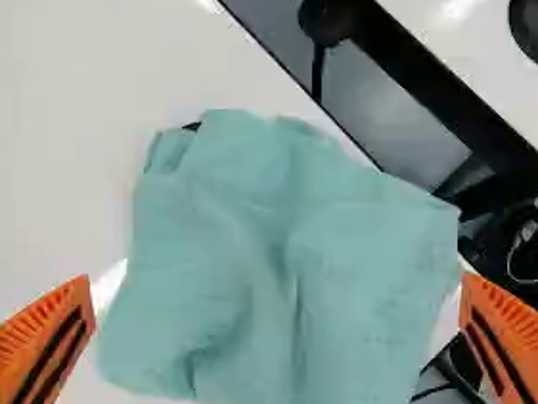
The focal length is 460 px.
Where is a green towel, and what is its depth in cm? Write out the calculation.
Pixel: (290, 270)
Edge pixels: (133, 227), (412, 387)
Apparent size = √((412 − 133)² + (387 − 227)²) = 322 px
Real size ≈ 19.2 cm
Distance from the camera = focal length × real size ÷ apparent size = 460 × 19.2 ÷ 322 = 27.4 cm
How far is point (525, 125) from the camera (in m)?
0.33
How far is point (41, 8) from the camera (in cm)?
34.8
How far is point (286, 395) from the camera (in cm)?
25.3
